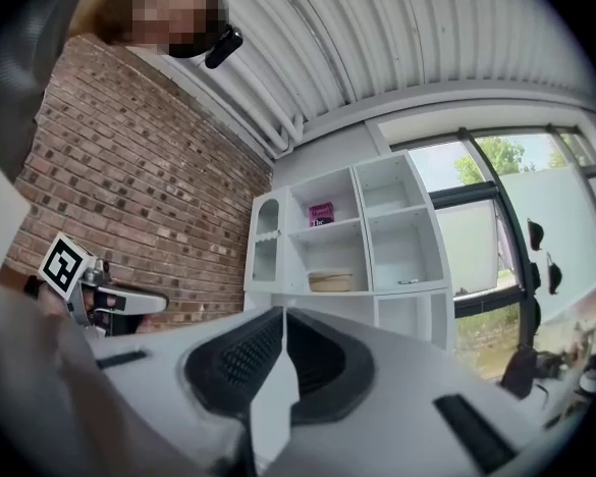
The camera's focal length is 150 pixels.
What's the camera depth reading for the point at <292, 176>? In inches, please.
Looks like 55.9 inches.

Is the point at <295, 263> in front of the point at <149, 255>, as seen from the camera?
No

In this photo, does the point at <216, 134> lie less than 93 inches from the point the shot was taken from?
Yes

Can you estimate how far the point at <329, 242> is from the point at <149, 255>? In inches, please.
About 38.9 inches apart.

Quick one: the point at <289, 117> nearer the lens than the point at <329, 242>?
No

